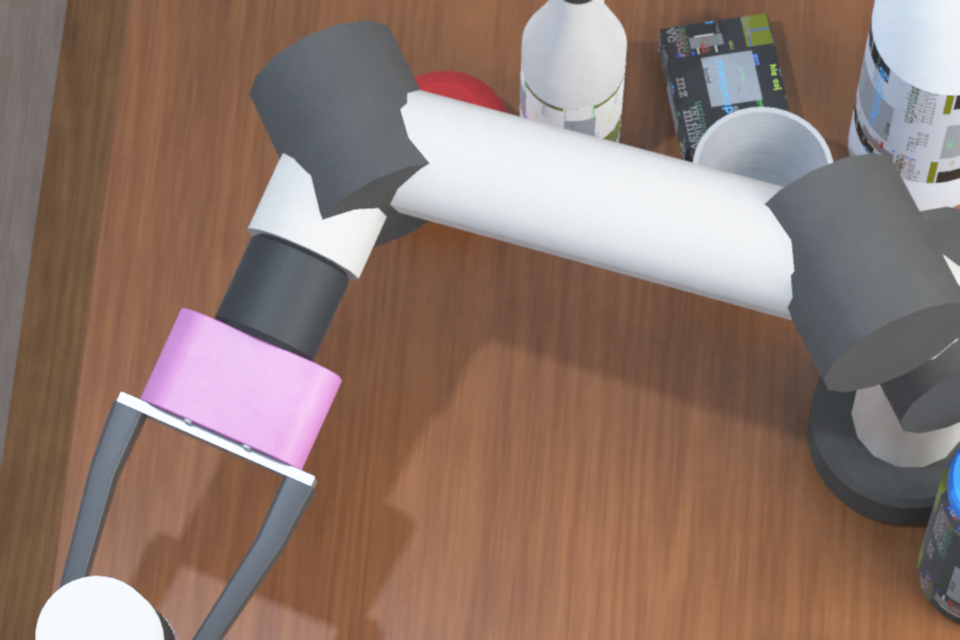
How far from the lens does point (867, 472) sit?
92.53 inches

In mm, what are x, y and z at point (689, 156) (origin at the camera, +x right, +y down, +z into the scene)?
(125, -98, 2451)

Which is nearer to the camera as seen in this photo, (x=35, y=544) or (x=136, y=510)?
(x=136, y=510)

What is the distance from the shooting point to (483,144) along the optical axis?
2.155m

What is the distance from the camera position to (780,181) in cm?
244.5

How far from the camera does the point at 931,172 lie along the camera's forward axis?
2.405 metres

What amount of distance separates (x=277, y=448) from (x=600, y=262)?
0.196 m

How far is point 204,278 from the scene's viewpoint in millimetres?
2436

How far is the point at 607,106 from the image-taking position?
2.367 metres

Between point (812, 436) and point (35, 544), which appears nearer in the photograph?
point (812, 436)

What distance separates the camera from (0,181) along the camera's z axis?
3.131 metres

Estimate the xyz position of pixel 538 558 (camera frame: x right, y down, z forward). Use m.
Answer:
(0.034, 0.138, 2.365)

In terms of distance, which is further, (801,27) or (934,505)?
(801,27)

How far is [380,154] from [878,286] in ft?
0.898

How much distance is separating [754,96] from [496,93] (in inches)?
6.19

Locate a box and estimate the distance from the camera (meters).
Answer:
[718, 73], 2.462 meters

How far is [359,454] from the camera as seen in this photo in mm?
2391

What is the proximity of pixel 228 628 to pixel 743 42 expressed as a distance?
53.6 centimetres
